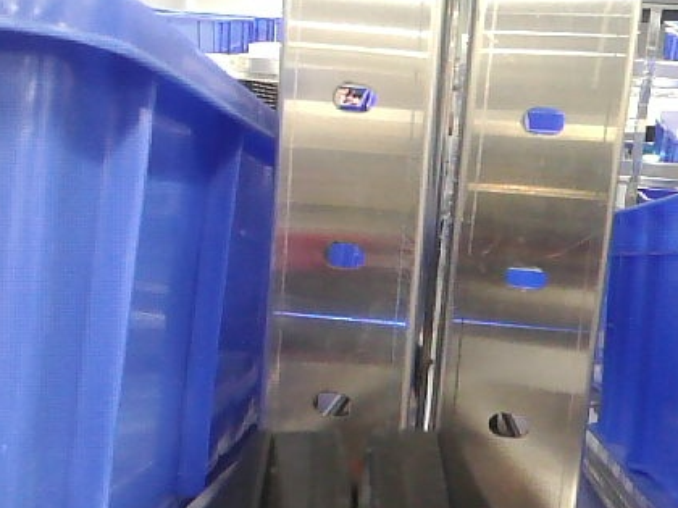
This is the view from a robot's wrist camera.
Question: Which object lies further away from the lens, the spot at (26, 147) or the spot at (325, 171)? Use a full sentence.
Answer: Checking the spot at (26, 147) against the spot at (325, 171), the farther from the camera turns out to be the spot at (325, 171).

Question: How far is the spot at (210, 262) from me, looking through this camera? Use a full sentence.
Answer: The camera is separated from the spot at (210, 262) by 28.6 cm.

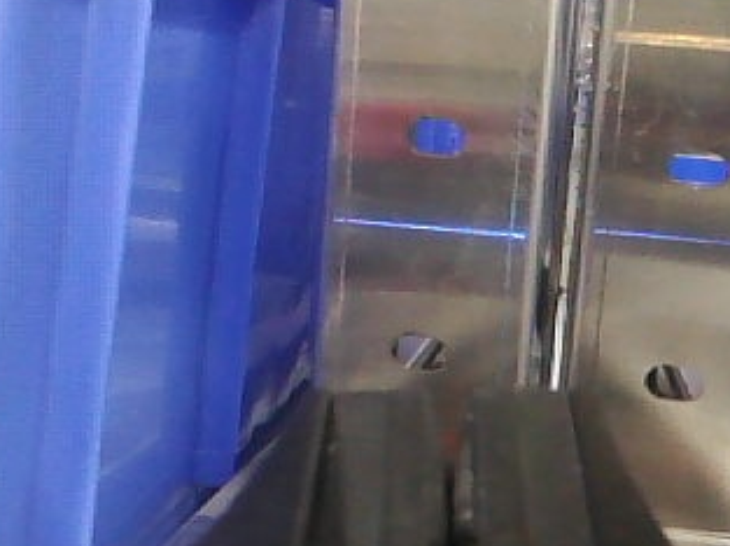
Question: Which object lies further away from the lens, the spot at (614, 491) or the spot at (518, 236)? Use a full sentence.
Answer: Checking the spot at (614, 491) against the spot at (518, 236), the farther from the camera turns out to be the spot at (518, 236).

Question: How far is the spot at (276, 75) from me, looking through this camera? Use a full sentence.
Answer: The camera is separated from the spot at (276, 75) by 28.4 cm.

